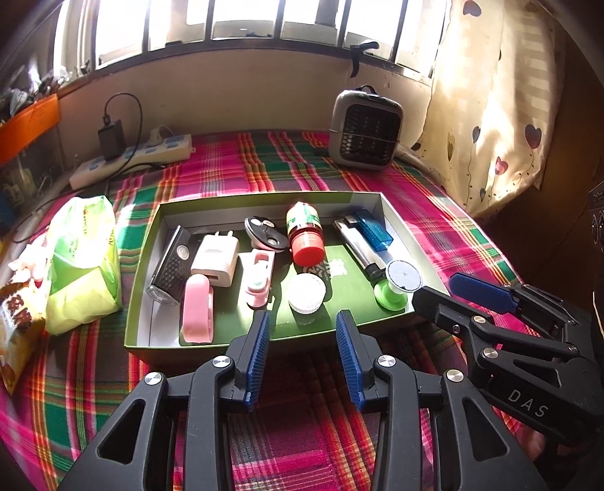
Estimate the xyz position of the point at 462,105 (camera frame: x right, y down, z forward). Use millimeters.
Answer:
(384, -359, 363)

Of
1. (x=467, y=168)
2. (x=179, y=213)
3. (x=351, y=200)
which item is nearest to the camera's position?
(x=179, y=213)

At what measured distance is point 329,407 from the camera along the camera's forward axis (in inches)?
5.19

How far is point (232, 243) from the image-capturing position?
19.1 centimetres

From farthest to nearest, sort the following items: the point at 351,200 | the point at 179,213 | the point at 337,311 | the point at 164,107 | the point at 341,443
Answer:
the point at 164,107 > the point at 351,200 > the point at 179,213 > the point at 337,311 > the point at 341,443

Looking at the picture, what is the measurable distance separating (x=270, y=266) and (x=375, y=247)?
111mm

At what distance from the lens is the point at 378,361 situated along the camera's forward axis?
77mm

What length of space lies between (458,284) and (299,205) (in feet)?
0.515

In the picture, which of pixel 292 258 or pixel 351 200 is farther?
pixel 351 200

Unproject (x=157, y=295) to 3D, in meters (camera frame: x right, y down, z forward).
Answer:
(-0.110, 0.029, 0.152)

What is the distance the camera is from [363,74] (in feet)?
1.298

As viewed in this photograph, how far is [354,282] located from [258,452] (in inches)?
6.23

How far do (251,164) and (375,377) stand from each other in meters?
0.326

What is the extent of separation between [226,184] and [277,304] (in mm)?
192

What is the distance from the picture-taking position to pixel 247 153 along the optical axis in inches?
14.37

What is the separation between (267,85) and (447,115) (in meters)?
0.444

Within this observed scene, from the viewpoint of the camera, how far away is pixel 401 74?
1.311ft

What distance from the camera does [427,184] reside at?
391 mm

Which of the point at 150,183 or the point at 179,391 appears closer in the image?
the point at 179,391

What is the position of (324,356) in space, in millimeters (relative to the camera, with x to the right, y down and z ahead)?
(17, 72, 157)

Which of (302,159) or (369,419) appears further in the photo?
(302,159)

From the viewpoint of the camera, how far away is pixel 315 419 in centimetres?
12.5

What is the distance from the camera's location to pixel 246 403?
0.065 metres
